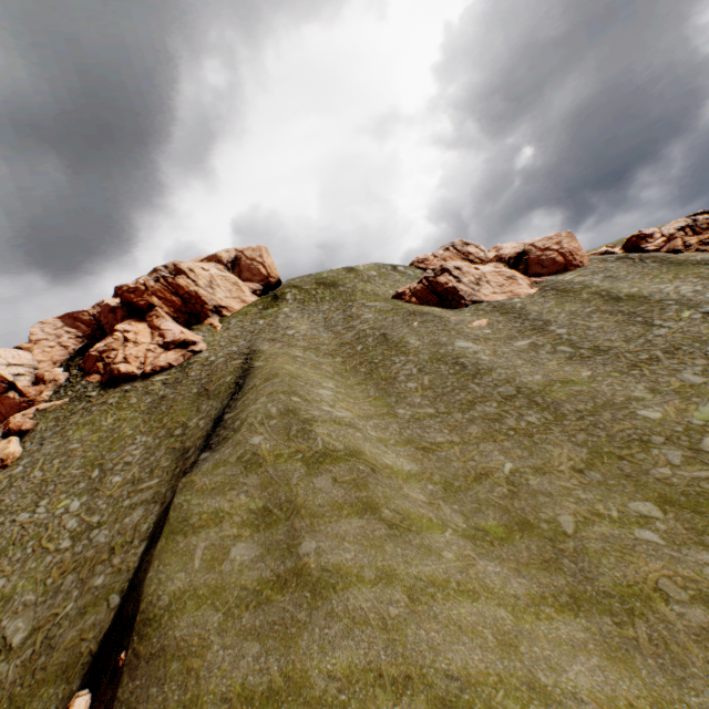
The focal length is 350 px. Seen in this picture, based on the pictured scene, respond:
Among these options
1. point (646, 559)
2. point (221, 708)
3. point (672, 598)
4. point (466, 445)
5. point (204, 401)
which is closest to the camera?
point (221, 708)

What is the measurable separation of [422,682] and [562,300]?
121 ft

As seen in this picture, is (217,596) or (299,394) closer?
(217,596)

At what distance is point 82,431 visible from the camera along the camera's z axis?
35.8 meters

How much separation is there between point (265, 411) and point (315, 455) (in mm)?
5521

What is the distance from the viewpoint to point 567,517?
617 inches

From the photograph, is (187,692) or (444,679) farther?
(187,692)

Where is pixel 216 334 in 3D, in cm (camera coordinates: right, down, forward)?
(-1960, -291, 5038)

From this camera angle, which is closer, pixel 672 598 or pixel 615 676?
pixel 615 676

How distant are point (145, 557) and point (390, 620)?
11.2 m

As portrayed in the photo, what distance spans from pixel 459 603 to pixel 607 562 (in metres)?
6.41

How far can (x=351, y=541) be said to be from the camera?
14156 mm

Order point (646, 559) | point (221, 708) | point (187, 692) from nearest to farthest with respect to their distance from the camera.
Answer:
point (221, 708) < point (187, 692) < point (646, 559)

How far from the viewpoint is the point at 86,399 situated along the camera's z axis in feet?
135

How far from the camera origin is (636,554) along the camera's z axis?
13.7 m

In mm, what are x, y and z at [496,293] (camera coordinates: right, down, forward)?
(17982, -7767, 44781)

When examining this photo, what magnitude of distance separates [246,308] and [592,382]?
4740 cm

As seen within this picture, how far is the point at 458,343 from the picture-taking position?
3297 cm

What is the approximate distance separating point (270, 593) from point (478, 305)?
127ft

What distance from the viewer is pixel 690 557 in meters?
13.3

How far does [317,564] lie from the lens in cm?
1301

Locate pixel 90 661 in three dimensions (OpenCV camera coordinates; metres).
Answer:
(-11.27, 13.12, 15.12)

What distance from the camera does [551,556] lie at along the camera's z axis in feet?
46.5
